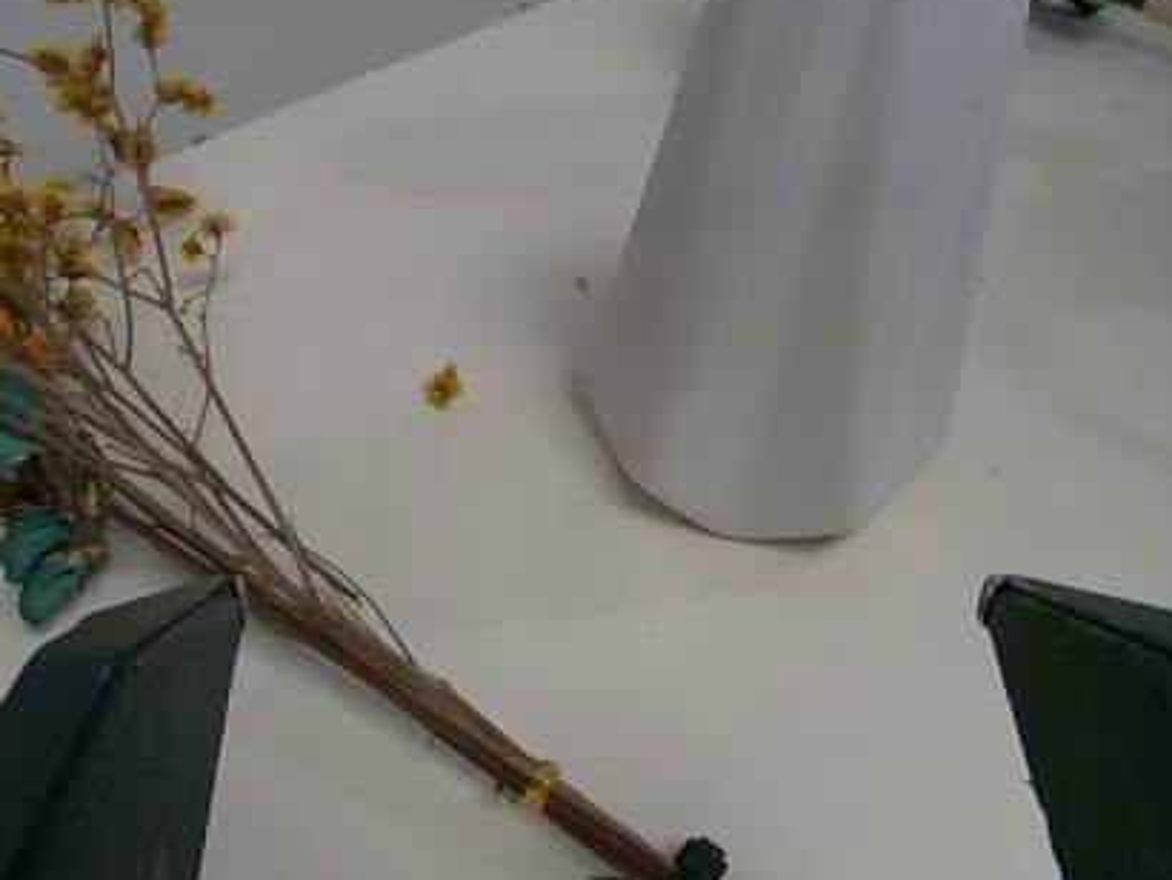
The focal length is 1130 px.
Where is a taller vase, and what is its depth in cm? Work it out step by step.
Position in the image: (773, 358)
Edges: (661, 148), (988, 207)
Size in pixels = sqrt((988 - 661)**2 + (207 - 148)**2) = 332 px
Actual size ~ 6.1 cm
Depth = focal length * actual size / size in pixels = 1130 * 6.1 / 332 = 20.8 cm
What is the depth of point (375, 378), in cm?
28.2
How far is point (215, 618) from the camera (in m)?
0.10
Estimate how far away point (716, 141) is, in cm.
19.8
